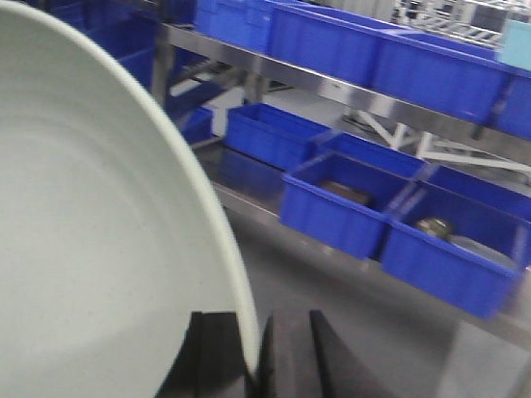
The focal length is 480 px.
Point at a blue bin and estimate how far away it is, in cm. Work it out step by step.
Location: (352, 226)
Edges: (285, 176), (386, 220)
Size in the image = √((386 - 285)² + (220 - 176)²) = 110 px
Real size ≈ 36.9 cm
Distance from the camera = focal length · real size / size in the image = 480 · 36.9 / 110 = 161.0 cm
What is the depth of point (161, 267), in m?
0.148
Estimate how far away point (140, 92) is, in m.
0.116
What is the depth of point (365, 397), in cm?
7.6
